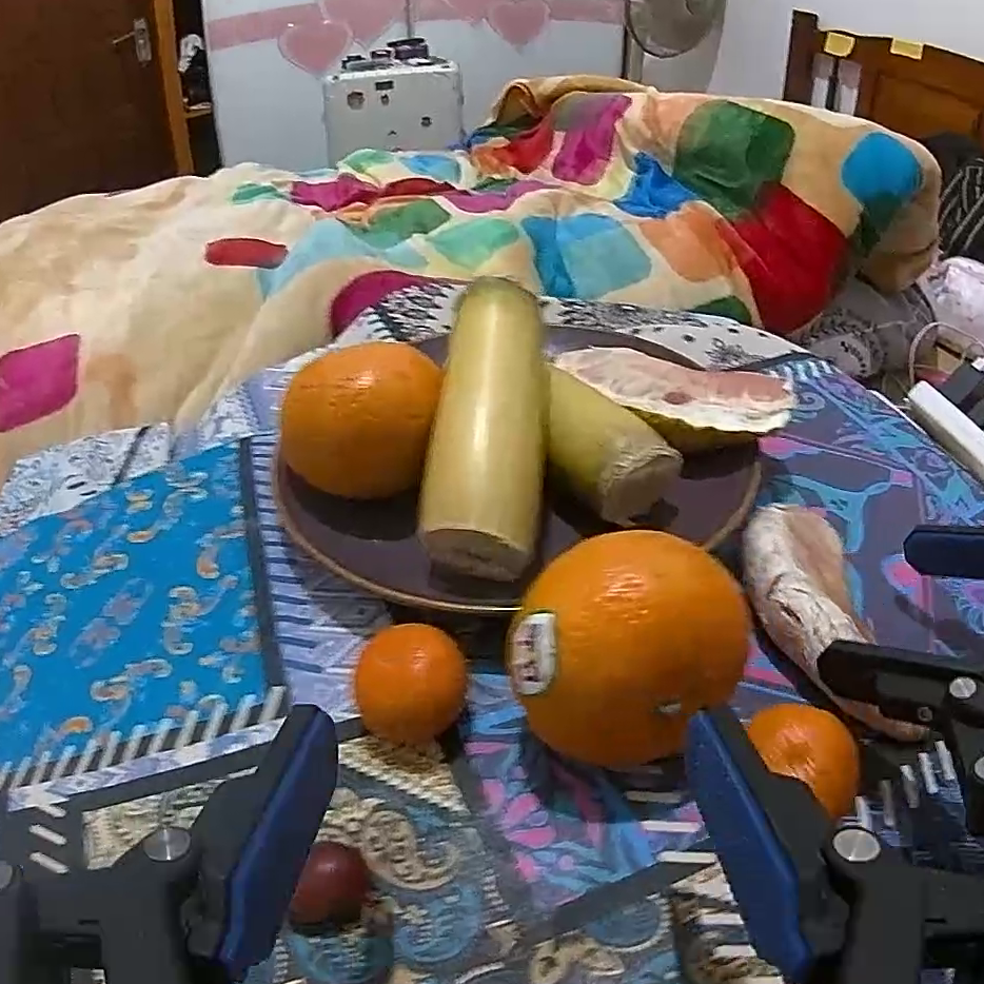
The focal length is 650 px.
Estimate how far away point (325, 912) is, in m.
0.14
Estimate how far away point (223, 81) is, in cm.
137.5
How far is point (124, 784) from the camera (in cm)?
16.6
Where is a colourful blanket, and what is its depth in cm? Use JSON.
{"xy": [87, 315], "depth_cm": 44.8}
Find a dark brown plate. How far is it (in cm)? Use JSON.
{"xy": [368, 543], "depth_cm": 22.4}
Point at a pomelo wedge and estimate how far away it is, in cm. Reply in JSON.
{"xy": [702, 410], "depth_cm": 23.6}
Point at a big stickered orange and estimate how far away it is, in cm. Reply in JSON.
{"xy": [631, 633], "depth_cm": 13.8}
